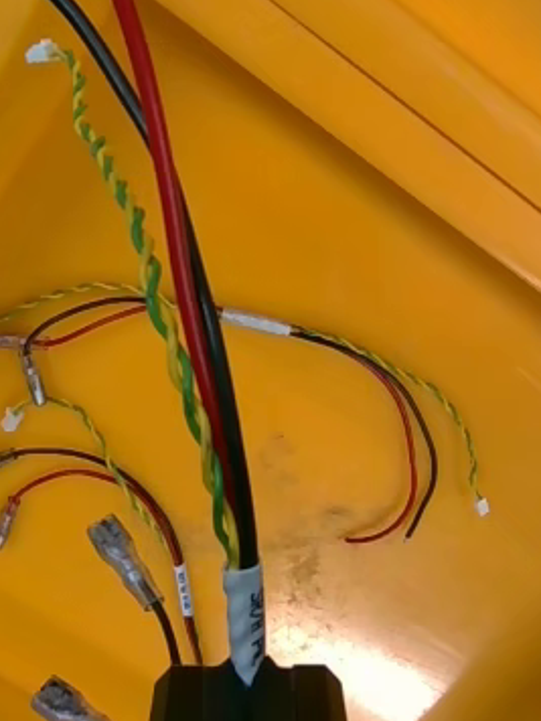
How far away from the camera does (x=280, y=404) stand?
0.28 m

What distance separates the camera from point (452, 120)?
18.0 centimetres

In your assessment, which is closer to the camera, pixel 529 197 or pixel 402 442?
pixel 529 197

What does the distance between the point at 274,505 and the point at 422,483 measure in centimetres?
5.5

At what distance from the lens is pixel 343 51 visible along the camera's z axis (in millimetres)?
175

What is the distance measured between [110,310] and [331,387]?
8.0cm

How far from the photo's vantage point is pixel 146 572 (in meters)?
0.31

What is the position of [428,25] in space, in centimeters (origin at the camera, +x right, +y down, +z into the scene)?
(4.7, -9.9, 23.0)

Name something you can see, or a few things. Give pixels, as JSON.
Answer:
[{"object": "white sleeve", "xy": [248, 638]}]

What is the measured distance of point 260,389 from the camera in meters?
0.28

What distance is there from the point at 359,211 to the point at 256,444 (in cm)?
9.2

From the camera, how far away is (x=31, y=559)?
31.6 centimetres

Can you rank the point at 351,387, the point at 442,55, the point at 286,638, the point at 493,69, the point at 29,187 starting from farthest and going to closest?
the point at 286,638, the point at 351,387, the point at 29,187, the point at 493,69, the point at 442,55

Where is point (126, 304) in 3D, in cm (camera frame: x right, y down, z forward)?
(-4.9, -1.9, 26.9)

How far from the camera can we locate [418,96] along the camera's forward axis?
0.18 m

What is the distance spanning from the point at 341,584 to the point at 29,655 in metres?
0.13

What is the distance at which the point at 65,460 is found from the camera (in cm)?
29.6

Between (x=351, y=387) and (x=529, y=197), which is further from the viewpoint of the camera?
(x=351, y=387)
